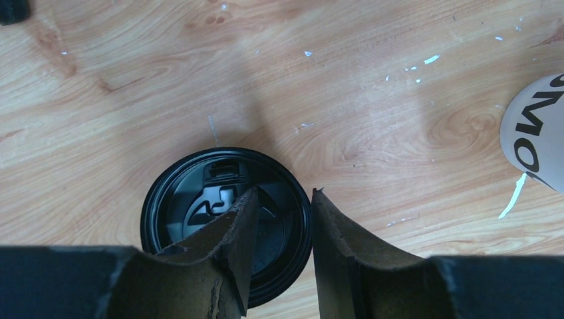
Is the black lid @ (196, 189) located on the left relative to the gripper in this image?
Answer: Yep.
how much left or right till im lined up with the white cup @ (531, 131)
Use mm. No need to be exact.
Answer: 128 millimetres right.
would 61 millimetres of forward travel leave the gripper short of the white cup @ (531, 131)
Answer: Nope.
